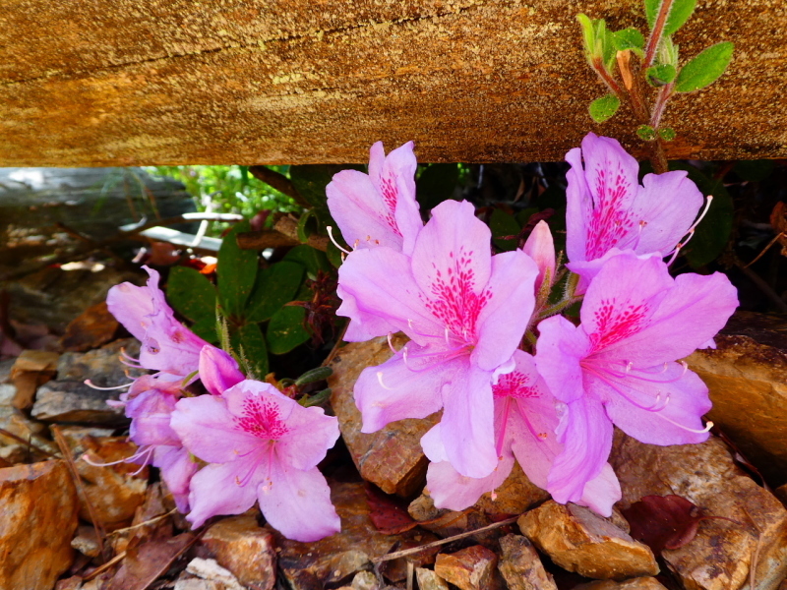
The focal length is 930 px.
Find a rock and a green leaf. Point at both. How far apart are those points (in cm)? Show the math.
Rock: pixel (387, 443), depth ≈ 30.8 cm
Green leaf: pixel (711, 221), depth ≈ 33.5 cm
Gap in the image plane ≈ 13.9 cm
Depth gap = 33.5 − 30.8 = 2.7 cm
Distance = √(gap in the image plane² + depth gap²) = √(13.9² + 2.7²) = 14.2 cm
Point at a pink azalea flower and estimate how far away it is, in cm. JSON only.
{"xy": [442, 330], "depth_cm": 25.3}
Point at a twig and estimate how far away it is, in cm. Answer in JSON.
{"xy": [445, 540], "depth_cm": 28.2}
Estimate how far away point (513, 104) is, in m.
0.278
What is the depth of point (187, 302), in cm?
40.0
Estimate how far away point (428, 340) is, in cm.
25.2
